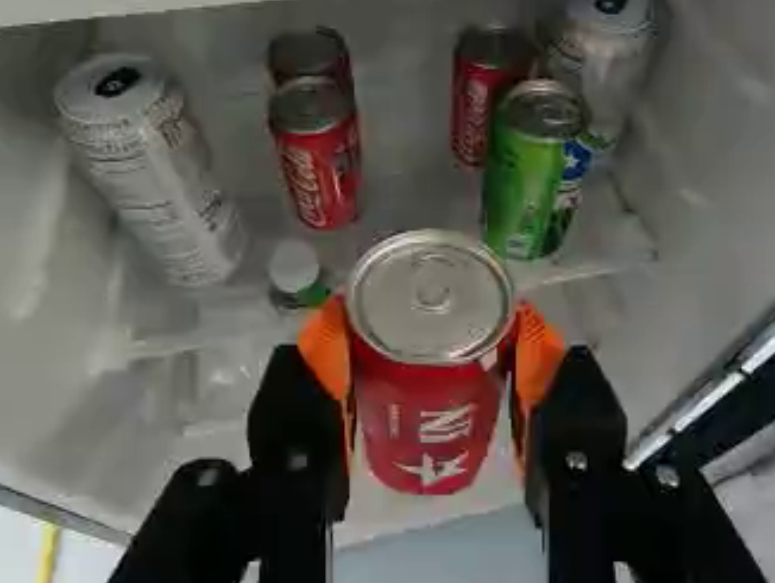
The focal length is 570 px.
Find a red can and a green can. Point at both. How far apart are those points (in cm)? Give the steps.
Red can: pixel (312, 120), depth ≈ 36.2 cm
Green can: pixel (536, 167), depth ≈ 34.3 cm
Gap in the image plane ≈ 14.3 cm
Depth gap = 36.2 - 34.3 = 1.9 cm
Distance = sqrt(gap in the image plane^2 + depth gap^2) = sqrt(14.3^2 + 1.9^2) = 14.4 cm
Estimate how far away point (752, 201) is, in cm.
30.9
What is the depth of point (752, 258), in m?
0.32
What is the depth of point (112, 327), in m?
0.38
